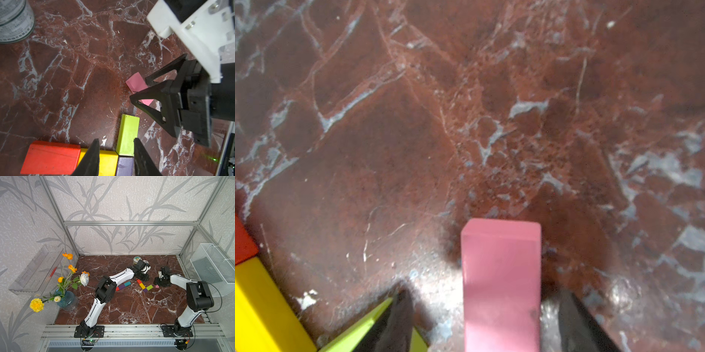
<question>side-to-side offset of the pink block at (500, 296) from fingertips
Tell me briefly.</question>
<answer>From here, 5 millimetres right.</answer>
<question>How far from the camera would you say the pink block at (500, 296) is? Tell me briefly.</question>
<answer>93 millimetres.</answer>
